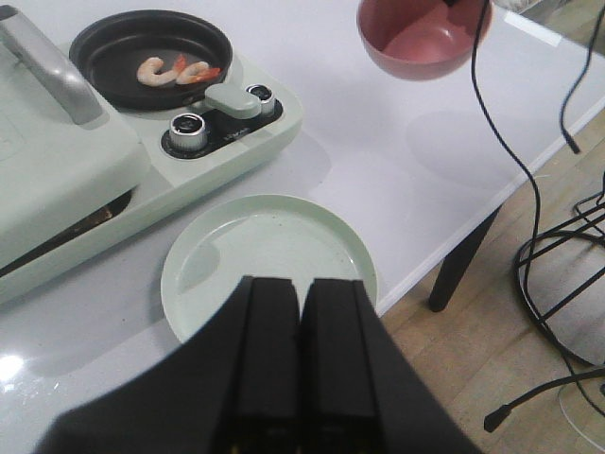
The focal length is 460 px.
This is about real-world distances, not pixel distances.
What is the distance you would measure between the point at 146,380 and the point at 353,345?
3.5cm

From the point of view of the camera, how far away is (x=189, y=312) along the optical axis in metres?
0.384

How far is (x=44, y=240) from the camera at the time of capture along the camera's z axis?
0.336m

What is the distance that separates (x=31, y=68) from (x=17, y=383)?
0.820ft

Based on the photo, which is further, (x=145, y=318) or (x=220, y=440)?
(x=145, y=318)

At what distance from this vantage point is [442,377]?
3.937ft

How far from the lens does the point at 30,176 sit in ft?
1.085

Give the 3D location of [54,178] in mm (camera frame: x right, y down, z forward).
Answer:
(-176, -20, 331)

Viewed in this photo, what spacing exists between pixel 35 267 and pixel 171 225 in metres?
0.126

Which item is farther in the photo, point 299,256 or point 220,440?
point 299,256

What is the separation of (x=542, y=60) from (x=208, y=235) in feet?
1.925

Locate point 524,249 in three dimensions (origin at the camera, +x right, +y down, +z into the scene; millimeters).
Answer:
(696, 136, 1471)

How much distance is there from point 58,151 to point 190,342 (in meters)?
0.313

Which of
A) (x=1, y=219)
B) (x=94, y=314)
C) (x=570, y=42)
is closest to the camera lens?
(x=1, y=219)

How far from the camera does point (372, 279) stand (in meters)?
0.410

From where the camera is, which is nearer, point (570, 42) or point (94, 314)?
point (94, 314)

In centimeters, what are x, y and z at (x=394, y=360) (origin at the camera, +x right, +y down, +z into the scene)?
(1.6, 2.7, 8.1)

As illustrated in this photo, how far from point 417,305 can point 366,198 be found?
0.921 m

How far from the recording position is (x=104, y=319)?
380mm

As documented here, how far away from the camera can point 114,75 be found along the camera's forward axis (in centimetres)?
50.1

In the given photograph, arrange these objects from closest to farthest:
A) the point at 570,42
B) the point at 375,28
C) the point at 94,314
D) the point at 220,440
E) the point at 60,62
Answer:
the point at 220,440 < the point at 60,62 < the point at 94,314 < the point at 375,28 < the point at 570,42

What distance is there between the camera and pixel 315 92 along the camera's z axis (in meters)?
0.606

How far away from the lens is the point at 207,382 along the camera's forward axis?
2.79 inches
